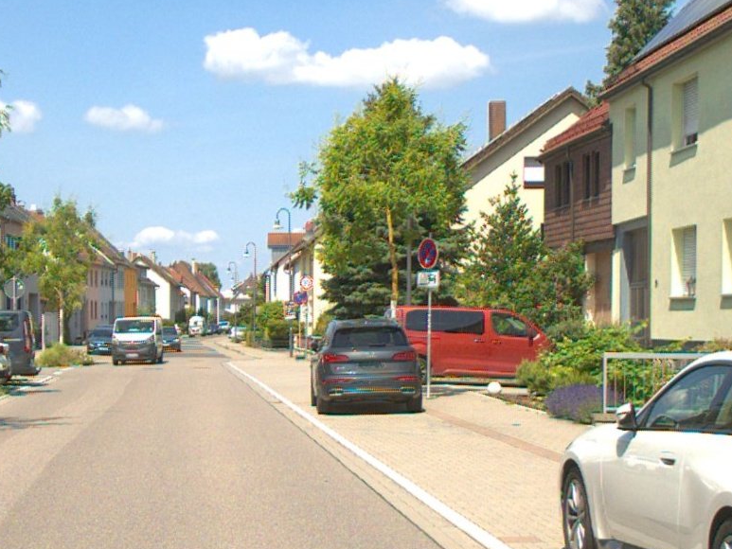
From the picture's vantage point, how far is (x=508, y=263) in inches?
1752

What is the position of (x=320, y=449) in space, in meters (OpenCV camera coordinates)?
(-0.59, 2.15, 19.70)

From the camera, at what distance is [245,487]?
1480 centimetres

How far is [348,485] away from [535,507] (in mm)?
2504

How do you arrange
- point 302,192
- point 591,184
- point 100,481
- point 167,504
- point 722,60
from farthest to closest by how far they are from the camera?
1. point 591,184
2. point 302,192
3. point 722,60
4. point 100,481
5. point 167,504

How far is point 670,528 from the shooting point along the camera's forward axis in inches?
333

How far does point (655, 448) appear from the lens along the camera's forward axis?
8.75m

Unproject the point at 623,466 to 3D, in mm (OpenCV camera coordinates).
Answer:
(1520, 1084, 9225)

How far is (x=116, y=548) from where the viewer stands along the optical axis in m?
10.6

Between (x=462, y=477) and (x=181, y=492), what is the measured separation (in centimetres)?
325

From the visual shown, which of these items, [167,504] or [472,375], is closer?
[167,504]

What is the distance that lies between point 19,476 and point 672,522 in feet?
29.9

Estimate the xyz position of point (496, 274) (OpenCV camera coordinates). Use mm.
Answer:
(3729, -9, 44579)

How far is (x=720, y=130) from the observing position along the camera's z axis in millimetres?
30417

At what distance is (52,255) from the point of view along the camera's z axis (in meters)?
63.3

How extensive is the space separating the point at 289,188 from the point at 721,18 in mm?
9368

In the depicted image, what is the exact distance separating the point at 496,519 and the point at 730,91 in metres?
19.0

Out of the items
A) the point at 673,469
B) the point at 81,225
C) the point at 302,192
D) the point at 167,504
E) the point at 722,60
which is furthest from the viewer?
the point at 81,225

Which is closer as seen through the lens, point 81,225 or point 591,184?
point 591,184

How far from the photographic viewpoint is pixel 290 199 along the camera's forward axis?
109 feet

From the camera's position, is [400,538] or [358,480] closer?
[400,538]

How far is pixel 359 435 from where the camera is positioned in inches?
870

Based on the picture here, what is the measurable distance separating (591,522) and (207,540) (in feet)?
9.36
